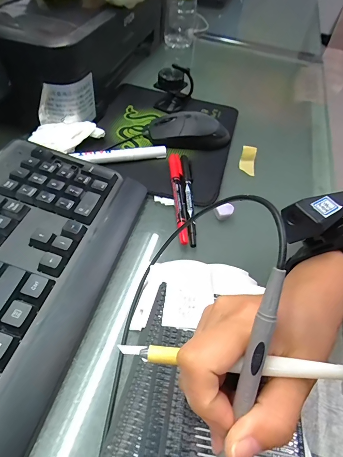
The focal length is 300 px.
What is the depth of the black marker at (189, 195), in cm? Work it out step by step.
Opposite edges: (185, 155), (193, 247)
Real size across the line of sight: about 10.8 cm
Size in the image = sqrt((193 - 185)^2 + (247 - 155)^2) = 92 px
Distance = focal length * real size / size in the image = 300 * 10.8 / 92 = 35.2 cm
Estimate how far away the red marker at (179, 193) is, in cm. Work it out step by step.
Opposite edges: (173, 153), (186, 245)
Real size across the line of sight: about 10.7 cm
Size in the image = sqrt((186 - 173)^2 + (245 - 153)^2) = 93 px
Distance = focal length * real size / size in the image = 300 * 10.7 / 93 = 34.5 cm
